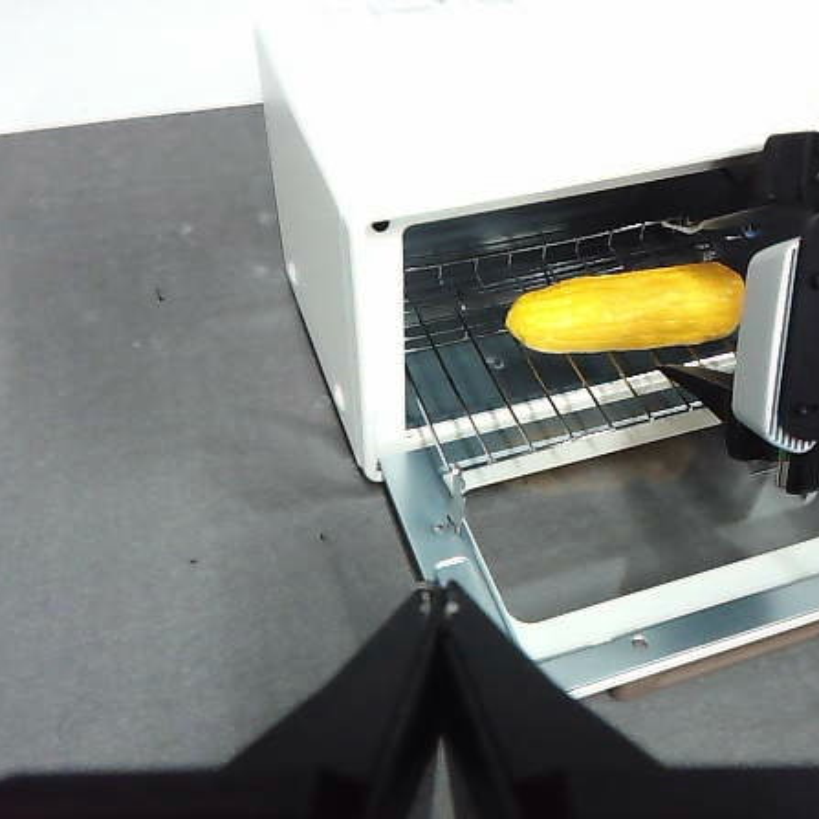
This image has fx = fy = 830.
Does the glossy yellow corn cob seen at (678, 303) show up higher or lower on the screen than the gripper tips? The glossy yellow corn cob seen at (678, 303) is higher in the picture.
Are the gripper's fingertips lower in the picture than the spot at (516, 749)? No.
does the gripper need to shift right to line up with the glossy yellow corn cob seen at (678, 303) yes
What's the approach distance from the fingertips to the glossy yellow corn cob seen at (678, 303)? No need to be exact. Looks like 32 centimetres.
